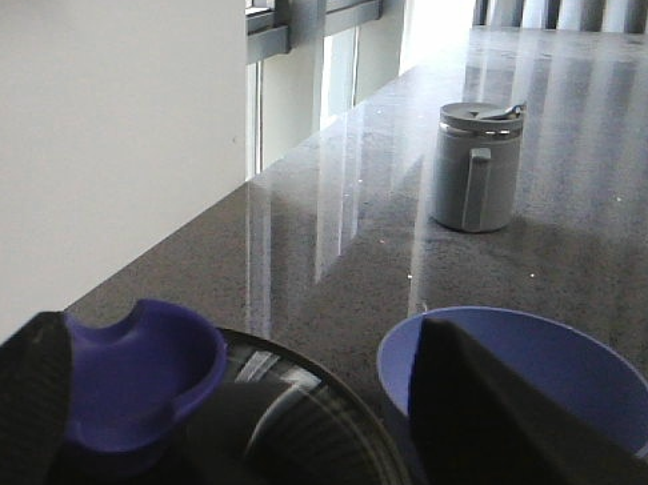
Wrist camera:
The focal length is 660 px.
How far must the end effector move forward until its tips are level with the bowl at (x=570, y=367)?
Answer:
0.242 meters
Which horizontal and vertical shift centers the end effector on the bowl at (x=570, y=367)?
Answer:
0.204 meters to the right, 0.183 meters down
